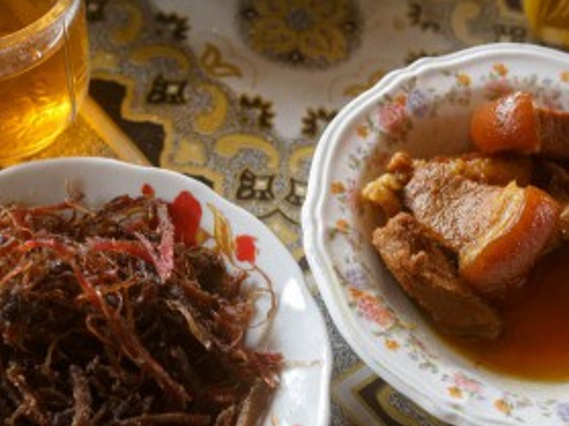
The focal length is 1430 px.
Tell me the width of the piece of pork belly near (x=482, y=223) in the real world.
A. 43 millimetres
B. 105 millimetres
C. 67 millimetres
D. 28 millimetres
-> A.
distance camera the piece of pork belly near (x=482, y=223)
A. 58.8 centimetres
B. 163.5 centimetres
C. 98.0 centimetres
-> A.
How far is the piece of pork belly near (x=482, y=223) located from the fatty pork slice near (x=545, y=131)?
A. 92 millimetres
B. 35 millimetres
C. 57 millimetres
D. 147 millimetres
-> C.
